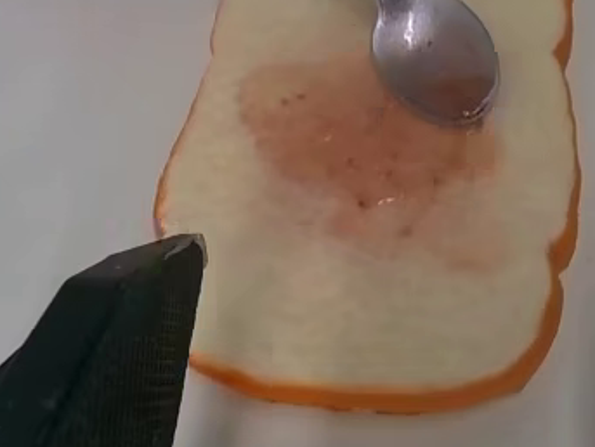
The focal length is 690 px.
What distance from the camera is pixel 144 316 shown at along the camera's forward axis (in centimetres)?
8.2

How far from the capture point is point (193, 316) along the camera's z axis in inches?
4.07

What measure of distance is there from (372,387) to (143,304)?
0.067 m

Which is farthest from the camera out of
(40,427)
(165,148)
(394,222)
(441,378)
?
(165,148)

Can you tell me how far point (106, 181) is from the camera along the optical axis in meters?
0.195

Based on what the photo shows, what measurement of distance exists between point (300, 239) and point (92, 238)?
6.1 cm

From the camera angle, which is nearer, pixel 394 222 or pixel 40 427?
pixel 40 427

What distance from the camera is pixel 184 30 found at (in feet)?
0.729

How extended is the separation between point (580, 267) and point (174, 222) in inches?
3.71

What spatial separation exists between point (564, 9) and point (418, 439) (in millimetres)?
118

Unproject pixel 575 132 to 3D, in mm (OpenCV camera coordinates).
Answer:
(66, -22, 156)

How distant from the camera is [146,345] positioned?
0.269 feet

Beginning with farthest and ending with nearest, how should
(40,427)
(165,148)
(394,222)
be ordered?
1. (165,148)
2. (394,222)
3. (40,427)

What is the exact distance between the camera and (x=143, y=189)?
0.191 metres

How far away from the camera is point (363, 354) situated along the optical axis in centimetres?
13.9

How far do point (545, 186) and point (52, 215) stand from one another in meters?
0.129

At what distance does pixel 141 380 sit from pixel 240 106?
11.3 cm

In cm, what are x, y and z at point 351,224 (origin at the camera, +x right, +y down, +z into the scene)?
(1.2, 0.0, 15.6)

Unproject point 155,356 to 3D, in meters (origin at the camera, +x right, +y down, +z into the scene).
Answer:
(-0.017, 0.016, 0.085)

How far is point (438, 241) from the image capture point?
14.8 centimetres

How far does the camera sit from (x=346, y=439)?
14.2 cm

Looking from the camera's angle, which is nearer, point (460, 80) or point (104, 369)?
point (104, 369)

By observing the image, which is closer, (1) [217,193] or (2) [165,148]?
(1) [217,193]
